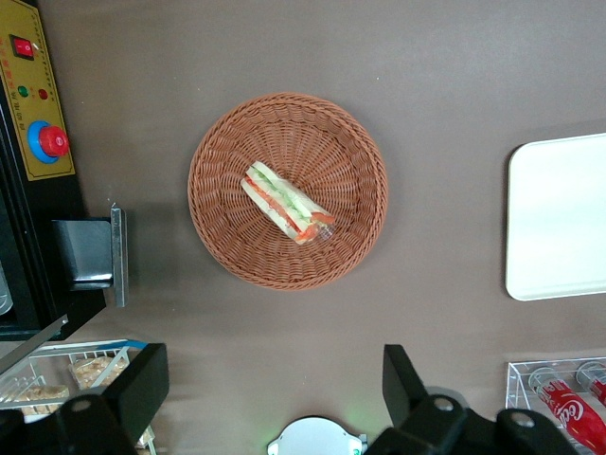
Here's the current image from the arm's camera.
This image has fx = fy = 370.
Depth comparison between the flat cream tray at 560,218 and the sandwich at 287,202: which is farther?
the flat cream tray
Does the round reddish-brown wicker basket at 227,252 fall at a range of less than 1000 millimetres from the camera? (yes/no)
yes
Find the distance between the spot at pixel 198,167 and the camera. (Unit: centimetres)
53.0 centimetres
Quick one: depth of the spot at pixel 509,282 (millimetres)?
620 millimetres
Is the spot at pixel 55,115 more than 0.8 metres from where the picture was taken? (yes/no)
no
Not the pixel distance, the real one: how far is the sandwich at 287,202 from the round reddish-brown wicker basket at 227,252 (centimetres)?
14.9 centimetres
